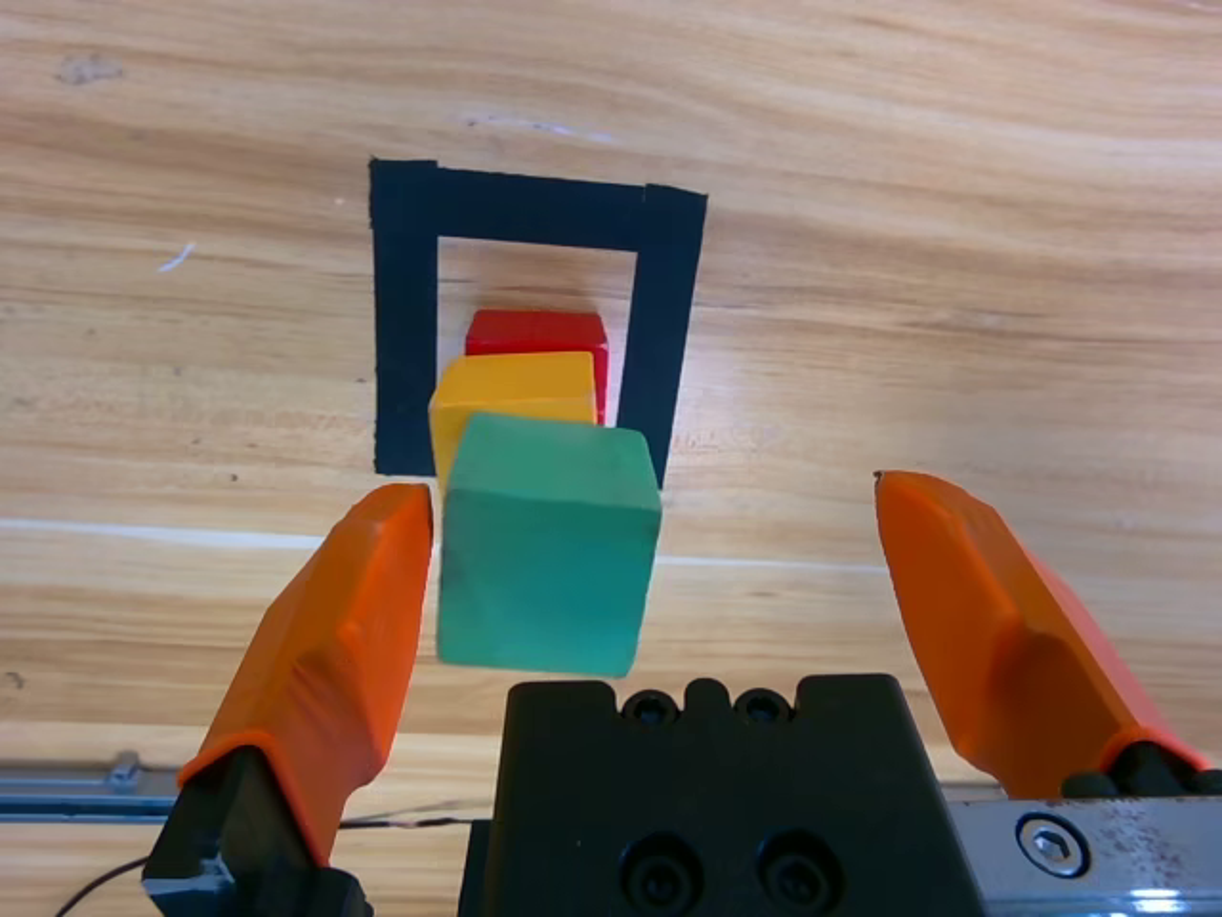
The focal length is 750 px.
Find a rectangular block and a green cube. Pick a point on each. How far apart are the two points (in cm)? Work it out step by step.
Rectangular block: at (499, 333), depth ~ 21.7 cm
Green cube: at (554, 505), depth ~ 13.7 cm
Gap in the image plane ~ 5.0 cm
Depth gap = 21.7 - 13.7 = 8.0 cm
Straight-line distance = sqrt(gap in the image plane**2 + depth gap**2) = sqrt(5.0**2 + 8.0**2) = 9.4 cm
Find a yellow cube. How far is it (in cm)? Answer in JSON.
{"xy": [545, 386], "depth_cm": 18.1}
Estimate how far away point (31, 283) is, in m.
0.229
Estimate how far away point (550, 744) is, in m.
0.074
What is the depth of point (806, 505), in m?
0.281
